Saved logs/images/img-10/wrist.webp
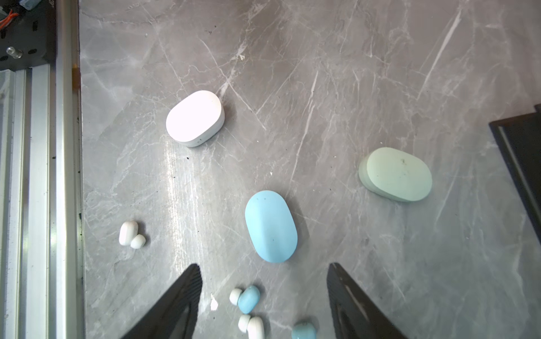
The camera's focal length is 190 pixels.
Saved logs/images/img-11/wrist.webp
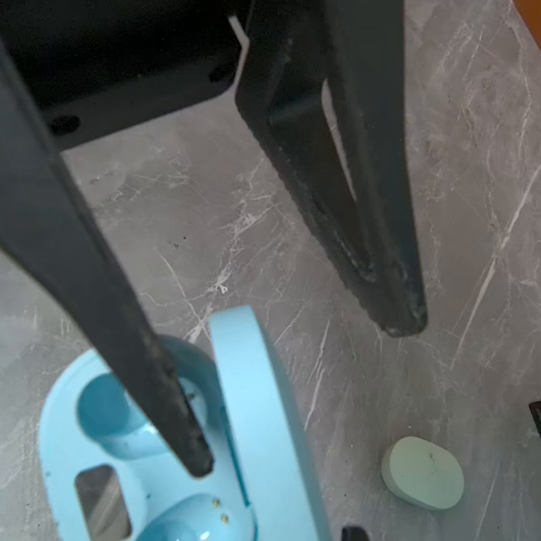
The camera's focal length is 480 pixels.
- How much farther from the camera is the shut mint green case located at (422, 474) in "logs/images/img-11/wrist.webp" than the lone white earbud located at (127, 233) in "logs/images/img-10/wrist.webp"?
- 163 mm
